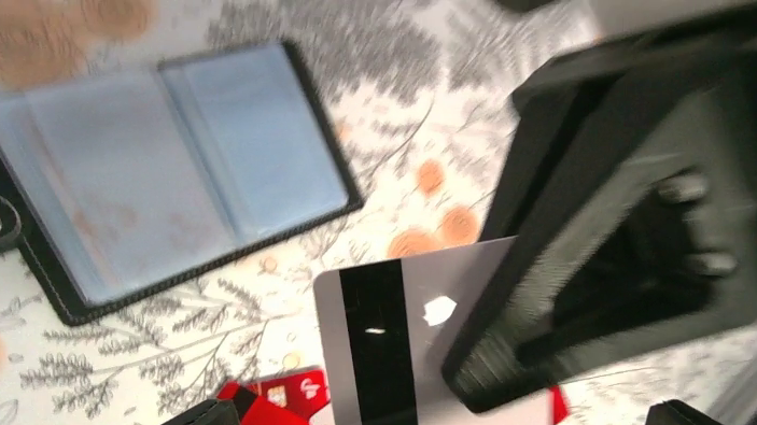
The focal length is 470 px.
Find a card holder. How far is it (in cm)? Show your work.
Pixel: (166, 167)
Endpoints: (121, 72), (204, 271)
Size in the image = √((204 − 121)² + (271 − 72)²) = 216 px
Real size ≈ 9.9 cm
Depth = focal length × real size / size in the image = 470 × 9.9 / 216 = 21.5 cm
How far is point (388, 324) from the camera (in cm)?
9.6
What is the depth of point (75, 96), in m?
0.207
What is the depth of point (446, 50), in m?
0.318
